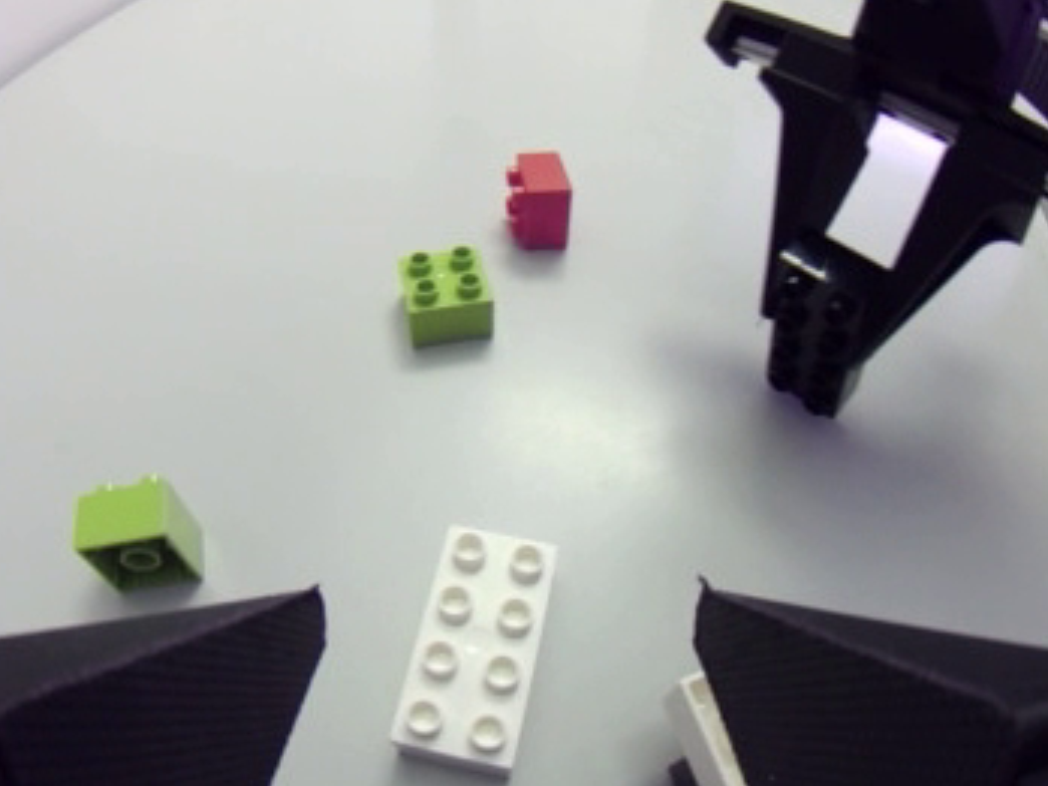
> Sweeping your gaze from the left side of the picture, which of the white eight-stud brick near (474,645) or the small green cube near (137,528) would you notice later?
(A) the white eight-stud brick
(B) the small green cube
(A)
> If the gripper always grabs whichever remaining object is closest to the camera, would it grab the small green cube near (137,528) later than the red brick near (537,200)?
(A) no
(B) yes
(A)
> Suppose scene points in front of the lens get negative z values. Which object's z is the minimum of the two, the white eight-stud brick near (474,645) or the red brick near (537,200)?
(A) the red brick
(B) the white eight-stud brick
(A)
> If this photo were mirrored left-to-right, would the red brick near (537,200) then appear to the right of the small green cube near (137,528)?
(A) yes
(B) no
(B)
